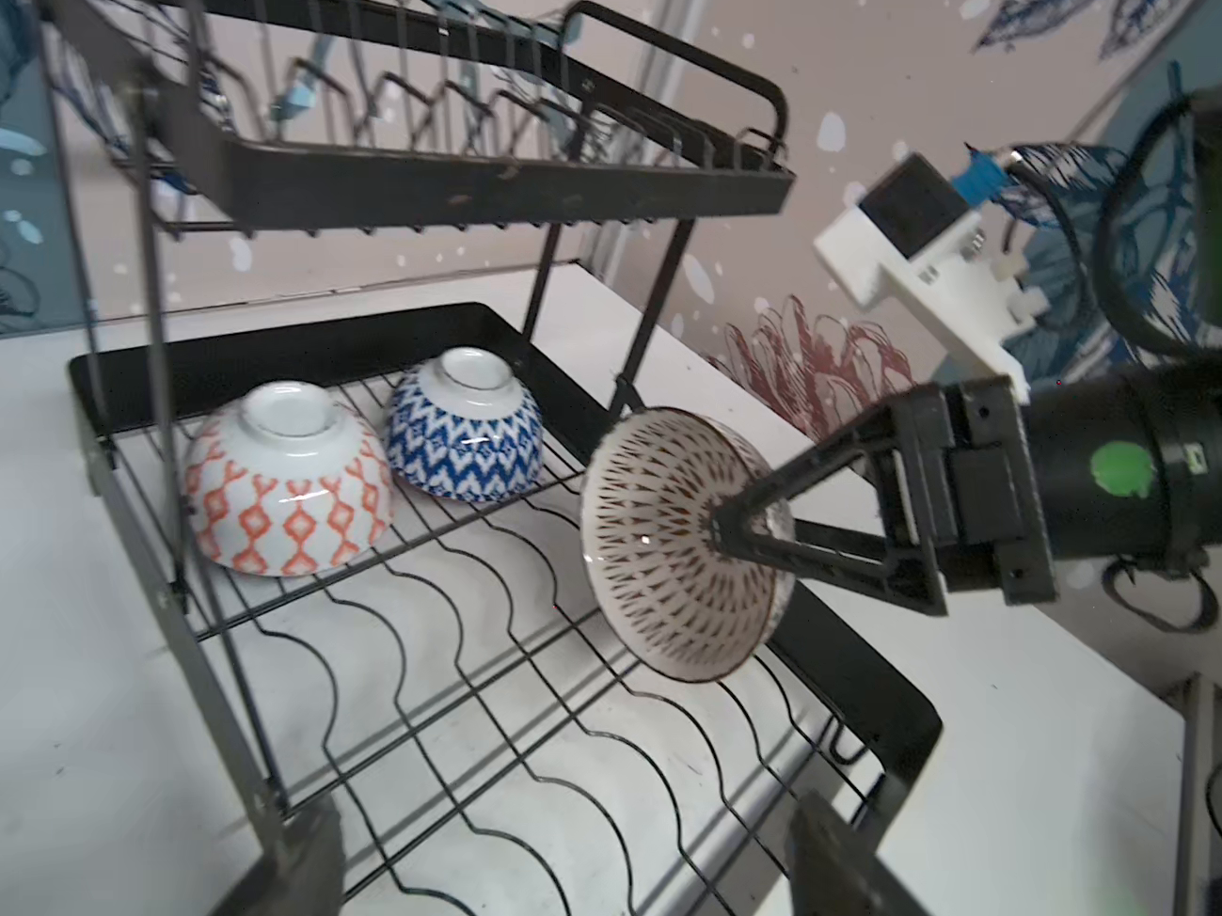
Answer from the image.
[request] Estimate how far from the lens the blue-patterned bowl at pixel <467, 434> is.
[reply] Estimated at 38.7 centimetres.
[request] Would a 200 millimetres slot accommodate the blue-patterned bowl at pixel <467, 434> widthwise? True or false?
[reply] True.
